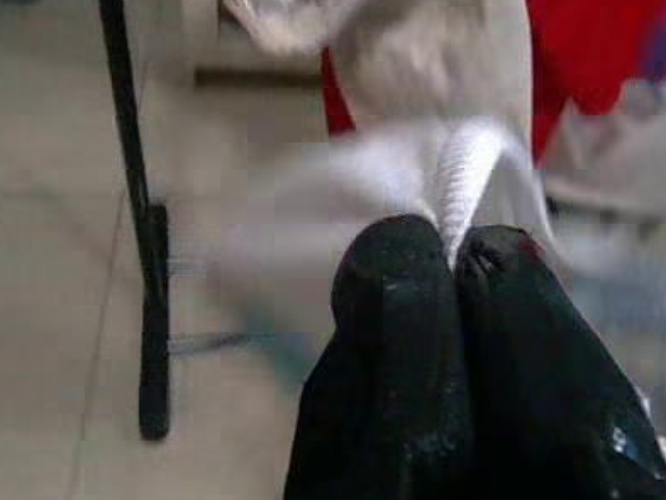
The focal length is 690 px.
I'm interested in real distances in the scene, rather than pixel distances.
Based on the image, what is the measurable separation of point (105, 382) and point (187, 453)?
0.484 ft

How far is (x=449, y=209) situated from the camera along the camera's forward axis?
9.6 cm

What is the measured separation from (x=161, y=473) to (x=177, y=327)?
0.203 m

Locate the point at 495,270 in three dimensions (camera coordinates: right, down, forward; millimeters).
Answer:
(18, 2, 78)

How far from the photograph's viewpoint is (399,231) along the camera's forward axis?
8.2 cm

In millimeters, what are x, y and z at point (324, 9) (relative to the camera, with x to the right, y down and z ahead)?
(-7, -196, 550)

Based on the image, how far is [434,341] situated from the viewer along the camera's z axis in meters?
0.067

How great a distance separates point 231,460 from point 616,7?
0.675m

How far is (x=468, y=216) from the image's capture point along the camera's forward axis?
9.2 centimetres

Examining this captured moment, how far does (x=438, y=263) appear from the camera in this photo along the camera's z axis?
78mm

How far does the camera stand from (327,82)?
0.767m

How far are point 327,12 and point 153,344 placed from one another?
0.560m

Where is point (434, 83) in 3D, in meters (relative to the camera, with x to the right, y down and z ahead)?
(0.088, -0.144, 0.584)

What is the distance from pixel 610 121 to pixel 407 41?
13.24 inches

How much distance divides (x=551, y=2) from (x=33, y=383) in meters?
0.770

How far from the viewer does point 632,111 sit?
2.536 ft

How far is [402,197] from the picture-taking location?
0.348 ft

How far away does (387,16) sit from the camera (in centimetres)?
60.5
